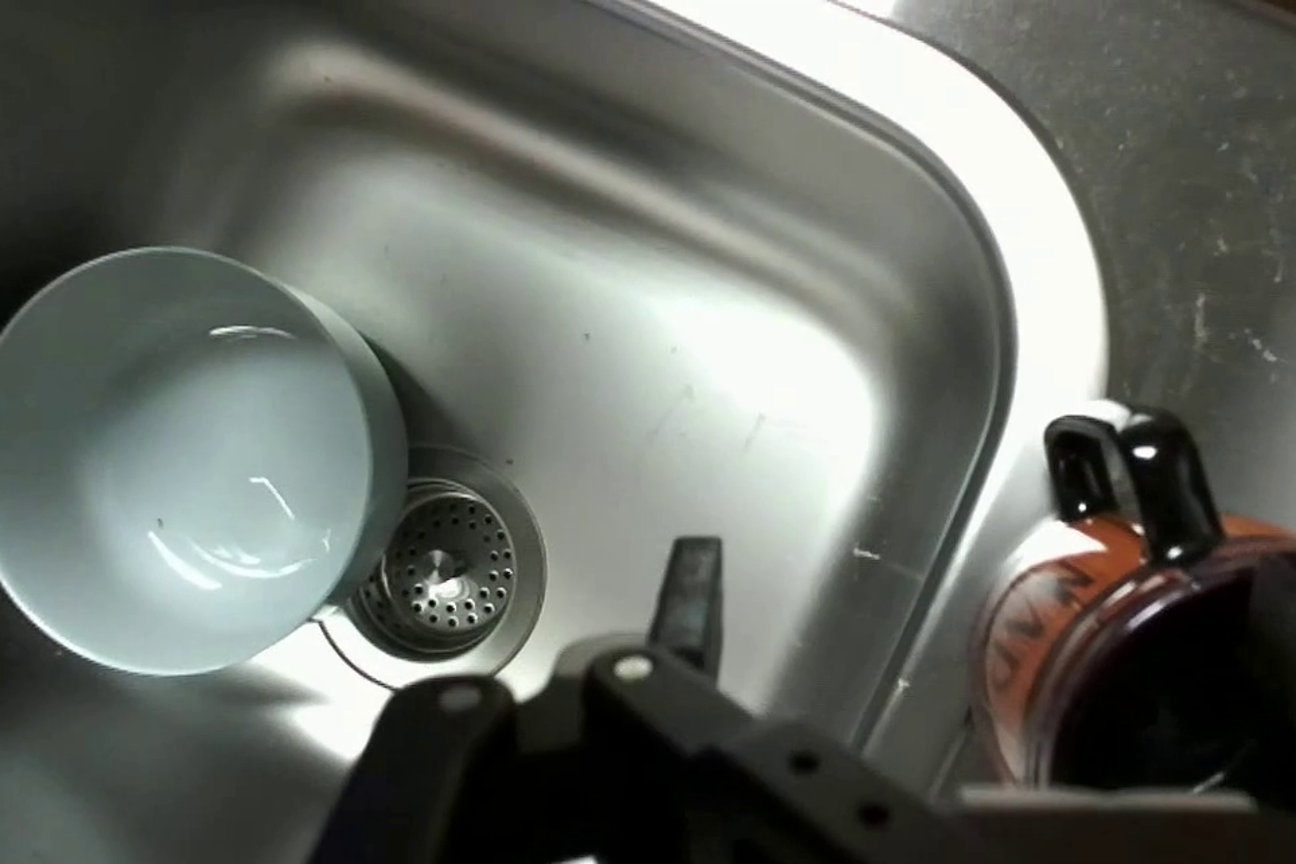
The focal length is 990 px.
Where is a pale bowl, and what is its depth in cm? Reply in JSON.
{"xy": [170, 473], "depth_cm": 47.8}
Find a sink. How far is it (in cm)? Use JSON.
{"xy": [1057, 284], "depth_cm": 28.2}
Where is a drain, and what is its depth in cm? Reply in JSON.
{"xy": [451, 572], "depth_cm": 47.4}
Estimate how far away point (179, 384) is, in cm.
47.5
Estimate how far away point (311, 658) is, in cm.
48.2
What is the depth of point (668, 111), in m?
0.395
